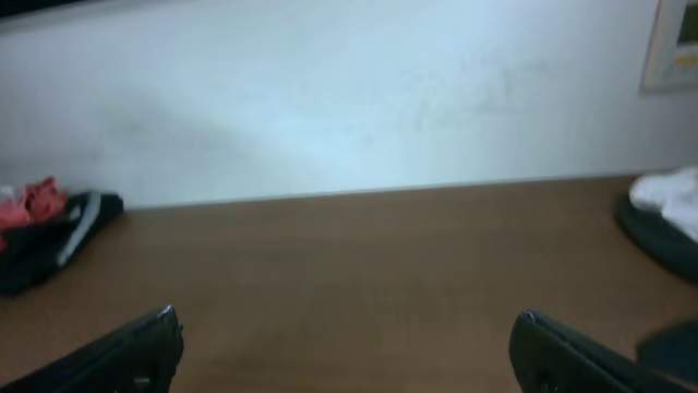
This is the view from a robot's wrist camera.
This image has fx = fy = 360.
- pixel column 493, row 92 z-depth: 0.560 meters.
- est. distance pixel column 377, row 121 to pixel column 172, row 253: 0.408 meters.
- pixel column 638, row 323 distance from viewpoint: 0.333 meters.
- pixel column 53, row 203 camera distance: 0.658 meters.
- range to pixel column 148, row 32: 0.596 meters.
